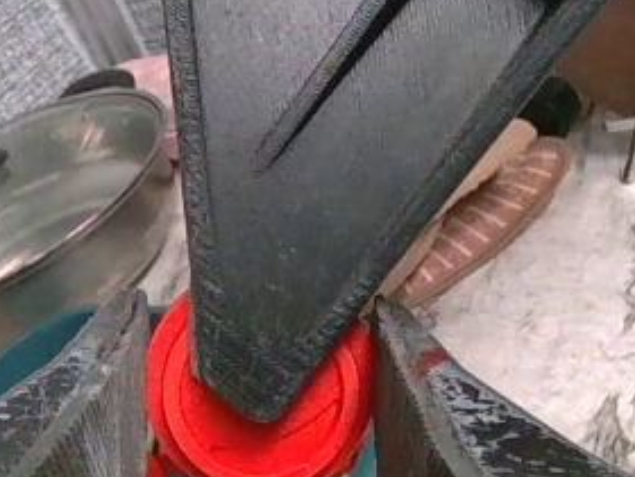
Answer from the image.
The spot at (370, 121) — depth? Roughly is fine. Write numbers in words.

Twelve centimetres.

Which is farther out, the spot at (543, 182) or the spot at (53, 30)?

The spot at (53, 30).

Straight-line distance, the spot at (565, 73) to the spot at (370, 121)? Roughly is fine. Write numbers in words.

Forty-four centimetres.

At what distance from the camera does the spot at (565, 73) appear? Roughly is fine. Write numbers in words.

Fifty-three centimetres.

